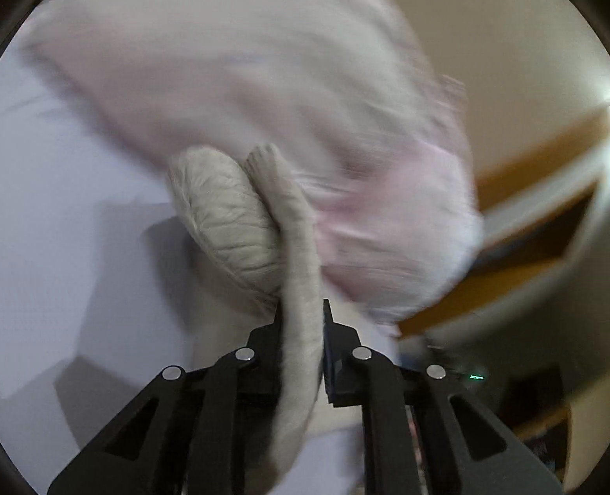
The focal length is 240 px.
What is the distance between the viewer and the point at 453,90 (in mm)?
365

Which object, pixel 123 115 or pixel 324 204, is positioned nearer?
pixel 123 115

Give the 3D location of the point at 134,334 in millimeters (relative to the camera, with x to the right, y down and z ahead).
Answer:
(-126, 64, 136)

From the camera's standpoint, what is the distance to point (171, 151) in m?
0.20

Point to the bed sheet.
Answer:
(71, 228)

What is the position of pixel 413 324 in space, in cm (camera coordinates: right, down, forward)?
(92.4, 65.3, 182.2)

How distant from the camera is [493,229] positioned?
2.390 ft

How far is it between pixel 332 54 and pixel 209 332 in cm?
31.0

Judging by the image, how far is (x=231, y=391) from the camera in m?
0.06

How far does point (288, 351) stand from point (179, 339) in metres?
0.14

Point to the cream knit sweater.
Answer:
(243, 224)

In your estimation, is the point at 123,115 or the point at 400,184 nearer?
the point at 123,115

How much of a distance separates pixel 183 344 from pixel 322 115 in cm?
27.6

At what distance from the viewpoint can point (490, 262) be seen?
152.1cm

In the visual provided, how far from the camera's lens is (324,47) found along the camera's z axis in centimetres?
19.5

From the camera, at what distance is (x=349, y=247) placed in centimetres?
42.9

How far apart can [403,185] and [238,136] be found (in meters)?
0.28

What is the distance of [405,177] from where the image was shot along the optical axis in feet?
1.23
